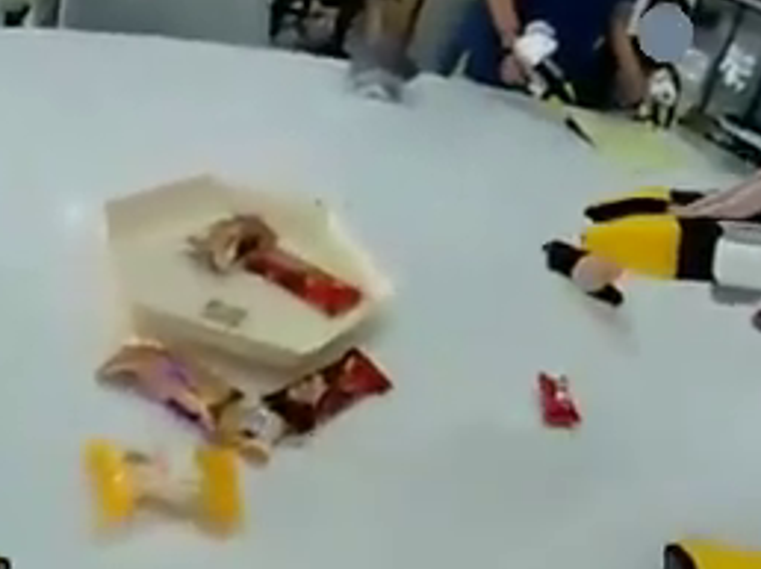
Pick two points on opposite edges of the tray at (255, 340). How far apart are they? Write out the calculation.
Actual size ≈ 20.0 cm
Opposite edges: (111, 242), (384, 305)
Apparent size = √((384 − 111)² + (305 − 242)²) = 280 px
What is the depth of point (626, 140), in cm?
142.4
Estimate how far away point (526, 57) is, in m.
1.285
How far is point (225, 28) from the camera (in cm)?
118.9
